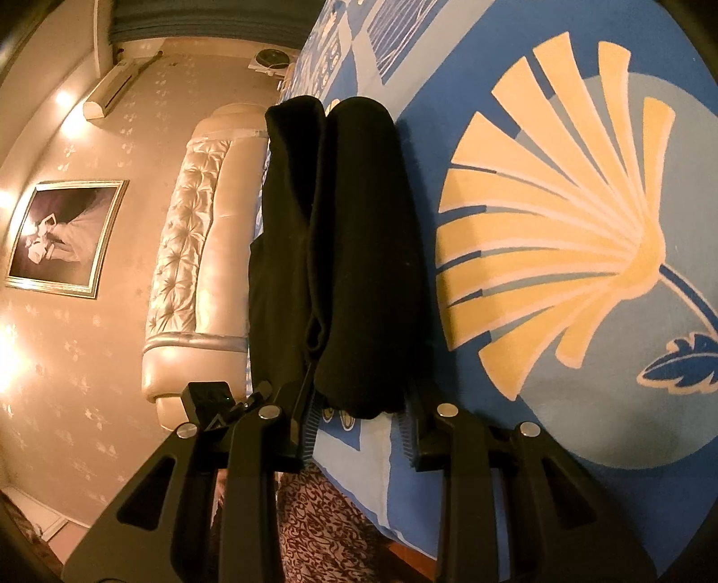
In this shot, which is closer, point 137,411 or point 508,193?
point 508,193

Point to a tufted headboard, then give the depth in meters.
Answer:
(198, 251), 1.213 meters

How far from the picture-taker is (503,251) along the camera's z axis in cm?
9.0

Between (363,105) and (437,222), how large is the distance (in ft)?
0.277

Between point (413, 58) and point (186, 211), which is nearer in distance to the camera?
point (413, 58)

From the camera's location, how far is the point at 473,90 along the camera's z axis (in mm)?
96

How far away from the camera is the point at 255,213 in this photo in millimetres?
1326

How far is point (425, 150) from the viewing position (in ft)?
0.432

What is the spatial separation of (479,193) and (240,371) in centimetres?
121.5

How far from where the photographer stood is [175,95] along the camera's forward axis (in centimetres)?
154.6

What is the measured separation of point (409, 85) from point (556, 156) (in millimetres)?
119

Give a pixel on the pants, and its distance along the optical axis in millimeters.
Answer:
(355, 251), 117 millimeters

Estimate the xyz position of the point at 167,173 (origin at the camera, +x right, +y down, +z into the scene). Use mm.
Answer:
(-1314, -798, 1435)

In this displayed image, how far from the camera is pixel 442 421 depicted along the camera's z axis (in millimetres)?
76

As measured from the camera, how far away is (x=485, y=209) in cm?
9.8

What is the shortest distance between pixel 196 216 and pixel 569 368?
5.199ft

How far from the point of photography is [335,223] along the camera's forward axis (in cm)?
12.9

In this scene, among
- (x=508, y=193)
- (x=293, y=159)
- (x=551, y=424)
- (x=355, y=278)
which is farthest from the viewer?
(x=293, y=159)

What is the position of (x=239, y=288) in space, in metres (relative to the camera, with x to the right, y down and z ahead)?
(-0.555, -0.009, 1.204)
